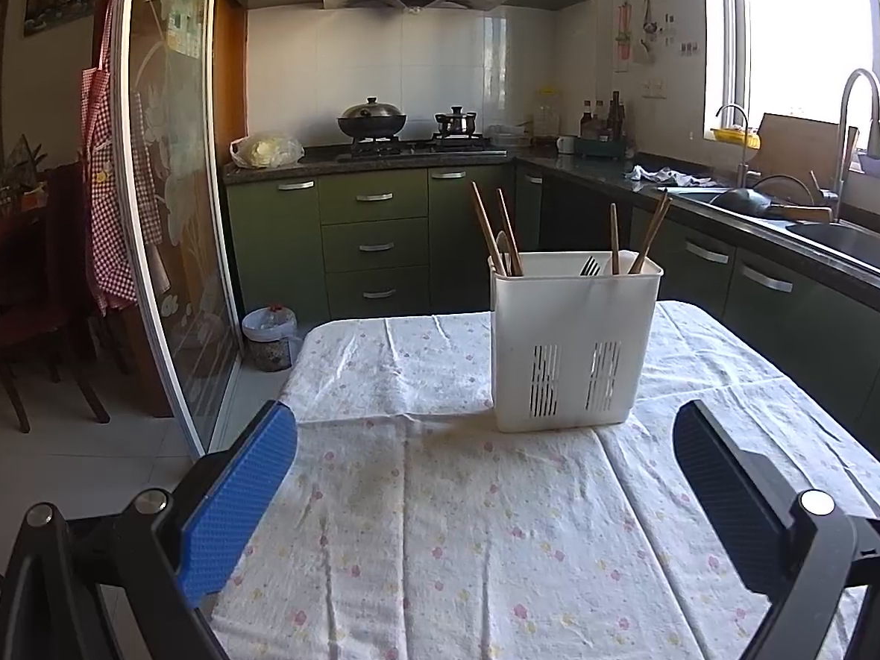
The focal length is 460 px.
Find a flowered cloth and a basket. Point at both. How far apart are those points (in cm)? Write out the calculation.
Flowered cloth: at (432, 569), depth ≈ 27.1 cm
Basket: at (568, 333), depth ≈ 37.9 cm
Difference across the image ≈ 18.8 cm
Depth difference = 37.9 − 27.1 = 10.8 cm
Straight-line distance = √(difference across the image² + depth difference²) = √(18.8² + 10.8²) = 21.7 cm
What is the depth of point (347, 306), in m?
2.05
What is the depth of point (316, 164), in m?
1.81
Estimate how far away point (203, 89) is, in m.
1.43
